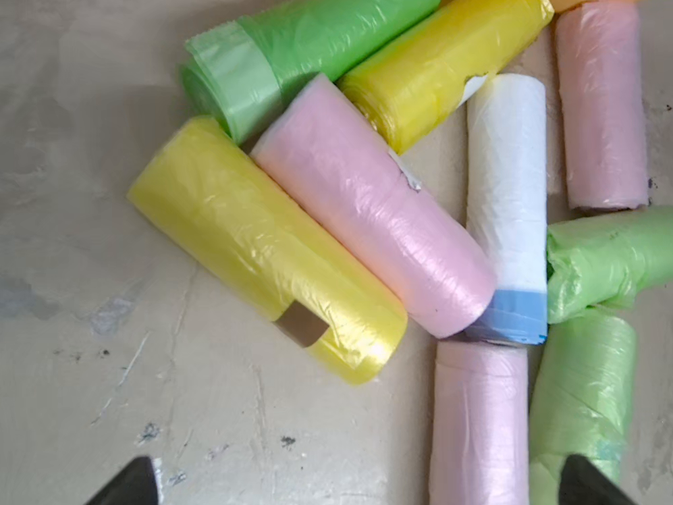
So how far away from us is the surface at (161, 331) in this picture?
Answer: Relative to the camera, the surface at (161, 331) sits at a depth of 21.1 centimeters.
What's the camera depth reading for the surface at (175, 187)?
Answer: Along the camera's viewing axis, the surface at (175, 187) is 17.9 centimeters out.
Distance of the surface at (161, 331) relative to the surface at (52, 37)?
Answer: distance from the surface at (52, 37) to the surface at (161, 331) is roughly 13.1 centimeters
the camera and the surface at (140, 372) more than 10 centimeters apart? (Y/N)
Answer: Y
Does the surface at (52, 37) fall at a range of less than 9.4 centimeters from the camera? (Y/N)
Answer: N
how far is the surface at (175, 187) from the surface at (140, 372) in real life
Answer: Taking depth into account, the surface at (140, 372) and the surface at (175, 187) are 8.0 centimeters apart.
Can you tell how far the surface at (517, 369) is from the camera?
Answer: In this image, the depth of the surface at (517, 369) is roughly 23.3 centimeters.
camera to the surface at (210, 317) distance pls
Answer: From the lens, the surface at (210, 317) is about 21.9 centimeters away.
